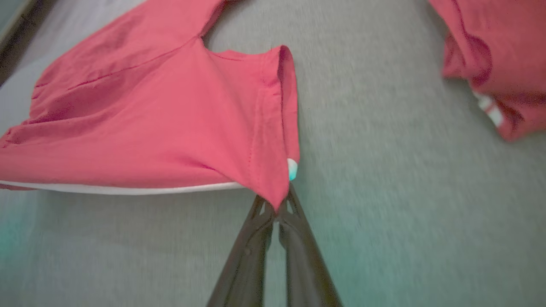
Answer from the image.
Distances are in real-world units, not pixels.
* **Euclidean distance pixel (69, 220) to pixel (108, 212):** 2 inches.
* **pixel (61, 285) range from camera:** 7 inches.
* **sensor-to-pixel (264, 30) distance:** 8 inches.
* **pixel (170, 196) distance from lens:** 7 inches.
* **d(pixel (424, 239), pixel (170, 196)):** 7 inches.
